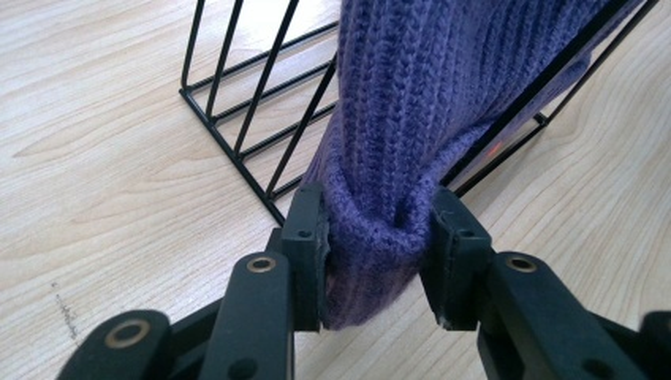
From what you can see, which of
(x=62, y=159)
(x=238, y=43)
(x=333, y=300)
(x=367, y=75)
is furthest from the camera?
(x=238, y=43)

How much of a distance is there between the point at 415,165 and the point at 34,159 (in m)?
0.212

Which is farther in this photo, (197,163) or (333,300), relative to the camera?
(197,163)

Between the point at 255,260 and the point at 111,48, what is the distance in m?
0.235

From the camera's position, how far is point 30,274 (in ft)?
0.525

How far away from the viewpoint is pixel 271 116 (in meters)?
0.217

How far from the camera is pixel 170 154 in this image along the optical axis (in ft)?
0.645

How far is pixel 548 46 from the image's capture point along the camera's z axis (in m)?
0.100

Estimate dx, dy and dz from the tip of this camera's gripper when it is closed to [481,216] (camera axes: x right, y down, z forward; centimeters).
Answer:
(7.6, 0.8, 8.7)

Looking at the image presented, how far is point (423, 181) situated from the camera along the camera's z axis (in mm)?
88

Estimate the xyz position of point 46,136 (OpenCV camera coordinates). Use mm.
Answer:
(-164, -30, 194)

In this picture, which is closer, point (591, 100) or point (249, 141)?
point (249, 141)

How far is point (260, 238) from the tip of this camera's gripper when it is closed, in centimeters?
8.5

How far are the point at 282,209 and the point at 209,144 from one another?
6.0cm

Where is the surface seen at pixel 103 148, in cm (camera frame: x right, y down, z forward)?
(-13.2, -2.4, 19.4)

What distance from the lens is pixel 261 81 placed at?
0.180 m

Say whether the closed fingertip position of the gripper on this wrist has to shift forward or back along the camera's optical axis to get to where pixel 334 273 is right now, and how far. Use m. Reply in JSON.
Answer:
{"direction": "back", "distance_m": 0.022}

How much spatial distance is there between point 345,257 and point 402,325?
0.327 ft

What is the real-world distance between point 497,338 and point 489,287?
0.011m

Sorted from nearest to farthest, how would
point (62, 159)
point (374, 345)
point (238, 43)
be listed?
point (374, 345), point (62, 159), point (238, 43)

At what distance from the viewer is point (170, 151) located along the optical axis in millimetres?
198

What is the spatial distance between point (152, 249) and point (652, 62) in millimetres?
402

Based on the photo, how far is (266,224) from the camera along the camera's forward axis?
7.24 inches

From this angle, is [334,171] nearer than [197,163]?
Yes

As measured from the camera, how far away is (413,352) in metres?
0.163

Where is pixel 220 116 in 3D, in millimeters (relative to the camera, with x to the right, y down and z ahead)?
(-70, -45, 208)

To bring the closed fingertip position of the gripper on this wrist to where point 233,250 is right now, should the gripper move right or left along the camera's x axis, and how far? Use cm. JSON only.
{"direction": "left", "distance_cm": 6.2}
